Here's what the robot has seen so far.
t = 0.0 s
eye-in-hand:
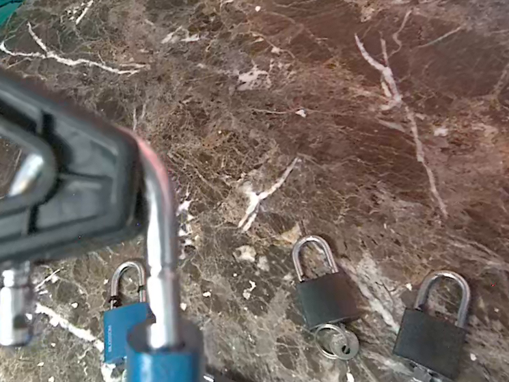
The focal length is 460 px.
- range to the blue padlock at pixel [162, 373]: 7.3 cm
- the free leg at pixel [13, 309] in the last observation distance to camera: 8.9 cm
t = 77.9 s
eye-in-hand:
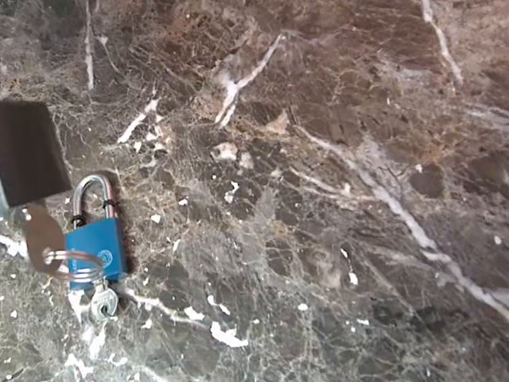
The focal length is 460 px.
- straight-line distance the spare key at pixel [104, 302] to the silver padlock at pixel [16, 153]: 17.7 cm
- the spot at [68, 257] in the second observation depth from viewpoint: 27.1 cm
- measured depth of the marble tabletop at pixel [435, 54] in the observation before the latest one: 39.2 cm
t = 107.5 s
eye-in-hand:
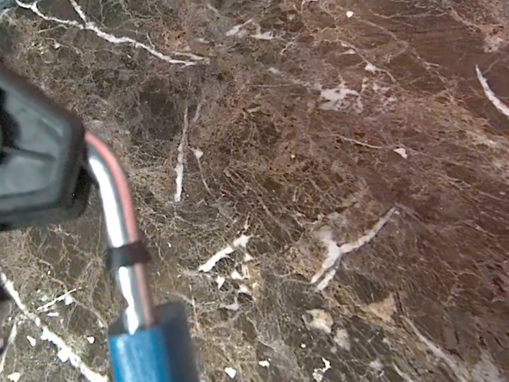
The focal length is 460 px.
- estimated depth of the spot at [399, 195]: 32.0 cm
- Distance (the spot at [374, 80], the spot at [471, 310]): 16.5 cm
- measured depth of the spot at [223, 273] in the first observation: 34.6 cm
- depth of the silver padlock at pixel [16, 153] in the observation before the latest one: 10.9 cm
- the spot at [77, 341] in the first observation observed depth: 34.5 cm
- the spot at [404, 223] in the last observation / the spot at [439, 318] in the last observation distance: 5.6 cm
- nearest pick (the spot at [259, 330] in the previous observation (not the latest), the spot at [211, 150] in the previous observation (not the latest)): the spot at [259, 330] in the previous observation (not the latest)
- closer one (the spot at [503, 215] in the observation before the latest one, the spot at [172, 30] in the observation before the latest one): the spot at [503, 215] in the observation before the latest one
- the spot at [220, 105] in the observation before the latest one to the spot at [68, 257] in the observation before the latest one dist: 13.4 cm
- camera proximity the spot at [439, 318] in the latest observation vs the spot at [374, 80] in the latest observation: the spot at [439, 318] in the latest observation
